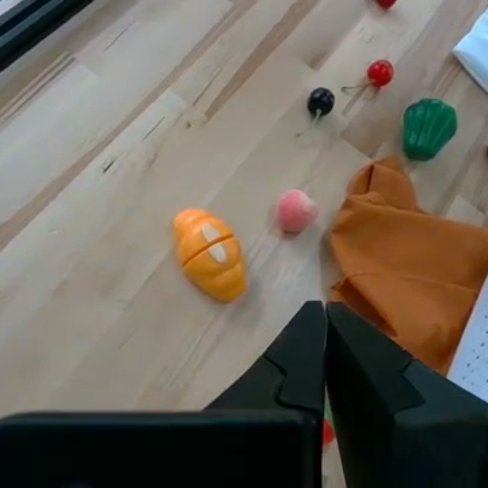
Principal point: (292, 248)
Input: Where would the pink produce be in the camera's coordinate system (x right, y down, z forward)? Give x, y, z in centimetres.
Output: [0.4, -3.3, 33.9]
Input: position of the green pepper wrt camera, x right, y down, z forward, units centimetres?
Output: [12.4, -11.9, 39.3]
